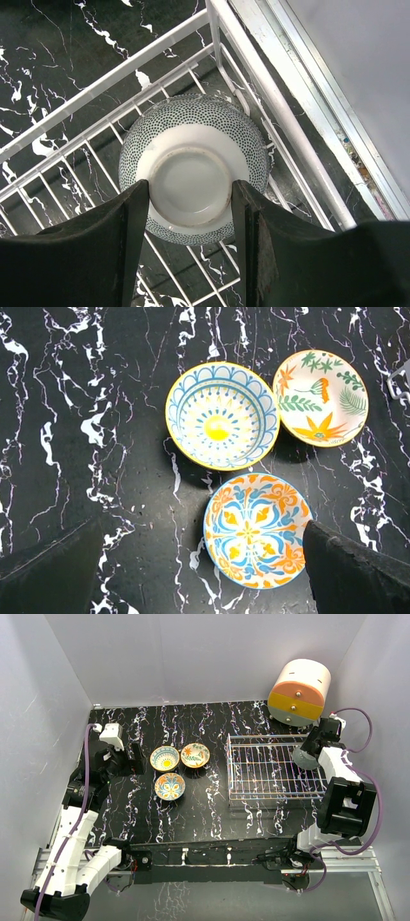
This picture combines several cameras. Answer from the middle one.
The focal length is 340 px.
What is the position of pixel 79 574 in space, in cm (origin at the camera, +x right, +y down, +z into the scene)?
(-4.6, 4.2, 12.1)

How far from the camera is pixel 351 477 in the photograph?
443 mm

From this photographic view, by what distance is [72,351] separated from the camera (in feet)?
1.397

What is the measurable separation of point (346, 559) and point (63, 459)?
1.163 feet

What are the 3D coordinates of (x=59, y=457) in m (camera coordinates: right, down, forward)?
(-0.167, -0.003, 0.389)

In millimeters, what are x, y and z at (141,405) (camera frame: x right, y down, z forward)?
(-78, -67, 422)

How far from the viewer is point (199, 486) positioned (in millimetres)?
407

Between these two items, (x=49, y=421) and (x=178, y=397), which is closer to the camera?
(x=178, y=397)

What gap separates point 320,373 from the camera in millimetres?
440

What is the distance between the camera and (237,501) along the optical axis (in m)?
0.393

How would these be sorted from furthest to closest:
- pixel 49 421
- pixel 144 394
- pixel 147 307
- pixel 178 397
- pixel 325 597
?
pixel 147 307
pixel 144 394
pixel 49 421
pixel 178 397
pixel 325 597

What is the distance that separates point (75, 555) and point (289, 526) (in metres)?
0.305

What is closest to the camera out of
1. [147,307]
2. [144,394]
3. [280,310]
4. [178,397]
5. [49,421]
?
[178,397]

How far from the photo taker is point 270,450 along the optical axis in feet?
1.426

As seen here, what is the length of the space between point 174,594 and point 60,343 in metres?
0.332

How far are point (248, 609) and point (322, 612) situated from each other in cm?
27.8

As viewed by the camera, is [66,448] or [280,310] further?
[280,310]

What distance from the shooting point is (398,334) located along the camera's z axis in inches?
20.40

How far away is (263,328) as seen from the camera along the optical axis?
481mm

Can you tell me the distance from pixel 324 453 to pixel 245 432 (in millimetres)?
119

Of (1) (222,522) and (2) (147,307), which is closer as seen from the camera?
(1) (222,522)

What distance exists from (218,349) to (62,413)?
0.705 ft

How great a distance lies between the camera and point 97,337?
1.431 feet
